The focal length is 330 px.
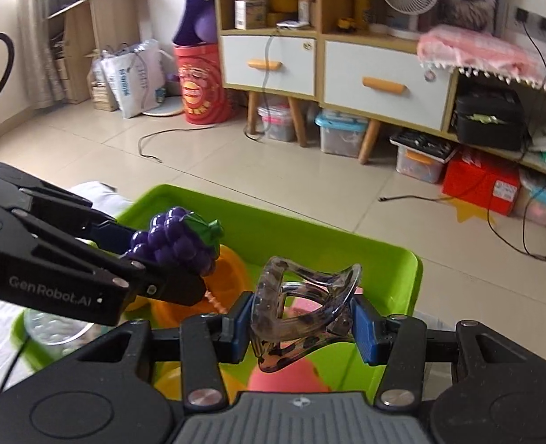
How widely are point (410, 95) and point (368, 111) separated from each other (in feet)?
0.456

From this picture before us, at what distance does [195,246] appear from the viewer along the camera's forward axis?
0.176m

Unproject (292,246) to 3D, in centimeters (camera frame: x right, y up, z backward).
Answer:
(1.6, -2.0, -26.9)

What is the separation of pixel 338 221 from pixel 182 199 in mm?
601

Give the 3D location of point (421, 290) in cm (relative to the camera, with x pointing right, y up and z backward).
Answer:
(32.4, -15.2, -65.7)

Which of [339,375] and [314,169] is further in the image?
[314,169]

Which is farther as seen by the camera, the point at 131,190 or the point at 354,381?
the point at 131,190

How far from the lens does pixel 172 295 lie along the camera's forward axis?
166 mm

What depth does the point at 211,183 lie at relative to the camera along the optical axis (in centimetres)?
102.2

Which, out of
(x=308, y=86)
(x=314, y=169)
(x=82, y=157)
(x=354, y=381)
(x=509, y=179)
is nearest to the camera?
(x=354, y=381)

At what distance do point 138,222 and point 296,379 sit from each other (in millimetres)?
205

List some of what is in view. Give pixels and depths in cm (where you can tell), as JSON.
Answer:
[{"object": "glass dish", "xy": [56, 325]}, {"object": "green bin", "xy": [386, 265], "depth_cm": 23.6}]

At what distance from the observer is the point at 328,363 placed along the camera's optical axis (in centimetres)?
22.6

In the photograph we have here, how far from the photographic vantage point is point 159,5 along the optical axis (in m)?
1.403

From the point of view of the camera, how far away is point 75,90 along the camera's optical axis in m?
1.895

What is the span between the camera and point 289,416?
0.161ft

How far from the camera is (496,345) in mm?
67

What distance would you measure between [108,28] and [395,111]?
5.146 feet
